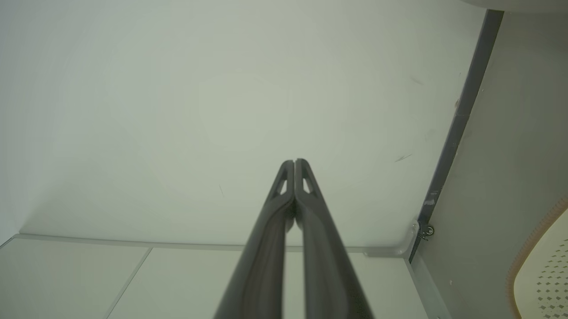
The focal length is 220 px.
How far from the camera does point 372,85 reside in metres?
0.659

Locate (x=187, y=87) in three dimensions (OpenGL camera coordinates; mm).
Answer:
(-297, 218, -681)

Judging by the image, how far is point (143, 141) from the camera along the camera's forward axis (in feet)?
2.577

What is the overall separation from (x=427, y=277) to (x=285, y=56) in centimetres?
103.9

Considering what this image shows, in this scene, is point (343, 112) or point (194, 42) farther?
point (343, 112)

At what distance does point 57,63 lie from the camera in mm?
648

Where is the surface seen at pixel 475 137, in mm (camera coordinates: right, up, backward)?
(596, 63, -661)

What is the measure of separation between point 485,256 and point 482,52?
1.942 feet

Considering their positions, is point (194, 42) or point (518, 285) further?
point (194, 42)

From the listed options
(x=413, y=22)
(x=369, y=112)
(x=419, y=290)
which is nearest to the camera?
(x=413, y=22)

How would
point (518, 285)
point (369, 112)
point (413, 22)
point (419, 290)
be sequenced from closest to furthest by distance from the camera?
point (518, 285) → point (413, 22) → point (369, 112) → point (419, 290)

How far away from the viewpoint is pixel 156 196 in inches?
36.32

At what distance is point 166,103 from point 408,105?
771mm

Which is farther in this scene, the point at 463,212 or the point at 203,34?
the point at 463,212

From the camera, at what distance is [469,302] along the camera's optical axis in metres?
0.683

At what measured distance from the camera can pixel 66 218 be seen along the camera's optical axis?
3.385ft

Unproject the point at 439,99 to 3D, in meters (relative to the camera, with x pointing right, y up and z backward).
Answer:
(0.486, 0.181, -0.669)

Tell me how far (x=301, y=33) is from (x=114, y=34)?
0.532 metres

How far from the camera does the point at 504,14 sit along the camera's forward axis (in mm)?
515

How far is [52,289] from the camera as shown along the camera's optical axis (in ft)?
2.775

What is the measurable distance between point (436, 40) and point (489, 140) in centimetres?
32.4

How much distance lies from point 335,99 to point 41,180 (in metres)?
1.265

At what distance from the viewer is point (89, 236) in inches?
43.16
